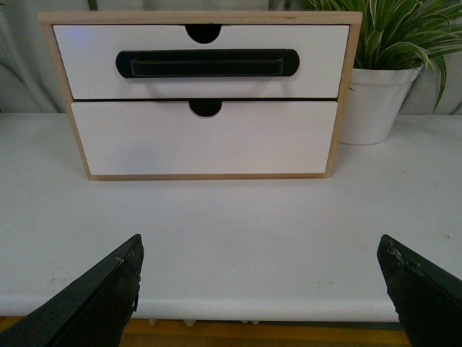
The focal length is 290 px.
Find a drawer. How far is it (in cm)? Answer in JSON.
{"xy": [90, 48], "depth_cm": 31.1}
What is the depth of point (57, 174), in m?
0.43
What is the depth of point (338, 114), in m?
0.36
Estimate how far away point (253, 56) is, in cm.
30.7
